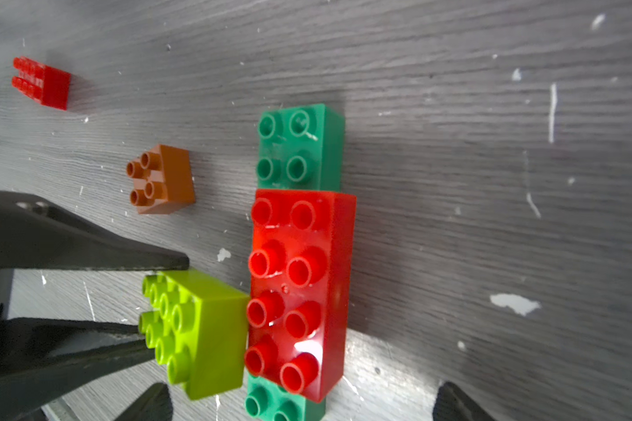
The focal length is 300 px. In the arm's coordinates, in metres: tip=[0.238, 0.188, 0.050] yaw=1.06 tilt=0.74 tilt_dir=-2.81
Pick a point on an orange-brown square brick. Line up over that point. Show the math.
Orange-brown square brick: pixel (163, 179)
Spot straight below the gripper: (325, 383)
Gap right in the picture ≈ -0.113 m
Gap up in the picture ≈ 0.075 m
Picture right, in the arm's axes = (cos(yaw), sin(yaw)) = (cos(1.06), sin(1.06)) = (0.489, 0.872)
Picture up, in the arm's axes = (-sin(yaw), cos(yaw)) = (-0.872, 0.489)
Move = gap right × picture right + gap up × picture up = -0.113 × (0.489, 0.872) + 0.075 × (-0.872, 0.489) = (-0.121, -0.062) m
Goal = tip + move = (0.238, 0.188) + (-0.121, -0.062) = (0.117, 0.126) m
Distance to move = √((-0.121)² + (-0.062)²) = 0.136 m
Lined up before moving (within 0.02 m)? 0.136 ≥ 0.02, so no
